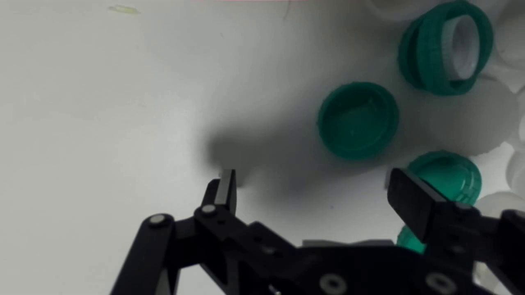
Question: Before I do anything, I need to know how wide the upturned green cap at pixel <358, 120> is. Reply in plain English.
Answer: Looks like 0.04m.

